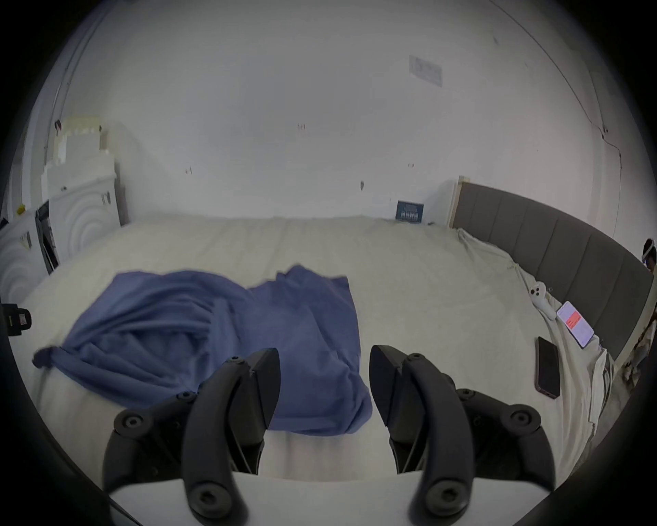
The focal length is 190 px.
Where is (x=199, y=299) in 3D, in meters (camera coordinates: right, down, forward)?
(-0.212, 0.058, 0.270)

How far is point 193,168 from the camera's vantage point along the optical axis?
827 millimetres

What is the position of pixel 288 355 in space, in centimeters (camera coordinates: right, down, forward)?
(-4.6, 10.5, 20.5)

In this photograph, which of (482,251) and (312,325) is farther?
(482,251)

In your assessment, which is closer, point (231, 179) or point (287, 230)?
point (287, 230)

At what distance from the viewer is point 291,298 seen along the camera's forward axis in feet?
1.05

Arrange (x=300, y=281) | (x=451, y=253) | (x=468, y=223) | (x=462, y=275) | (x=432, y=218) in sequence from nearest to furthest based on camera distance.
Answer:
(x=300, y=281) < (x=462, y=275) < (x=451, y=253) < (x=468, y=223) < (x=432, y=218)

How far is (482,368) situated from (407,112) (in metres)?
1.16

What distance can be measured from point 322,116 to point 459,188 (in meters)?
0.87

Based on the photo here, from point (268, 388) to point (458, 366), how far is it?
300 mm

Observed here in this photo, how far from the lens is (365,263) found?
0.51 meters

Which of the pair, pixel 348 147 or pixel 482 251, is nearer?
pixel 482 251

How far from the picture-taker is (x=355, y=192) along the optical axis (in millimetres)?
990

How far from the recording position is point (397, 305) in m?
0.37

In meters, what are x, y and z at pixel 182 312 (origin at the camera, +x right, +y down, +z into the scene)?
(-0.220, 0.073, 0.233)

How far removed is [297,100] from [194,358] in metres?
1.08

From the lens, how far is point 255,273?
431mm

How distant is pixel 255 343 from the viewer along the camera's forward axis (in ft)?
0.72

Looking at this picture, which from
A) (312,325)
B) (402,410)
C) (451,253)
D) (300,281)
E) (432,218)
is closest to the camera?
(402,410)

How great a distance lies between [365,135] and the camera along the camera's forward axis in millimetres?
854

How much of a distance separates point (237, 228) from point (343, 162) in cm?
61.6

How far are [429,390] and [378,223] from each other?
91.6 cm

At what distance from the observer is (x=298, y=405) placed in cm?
15.9
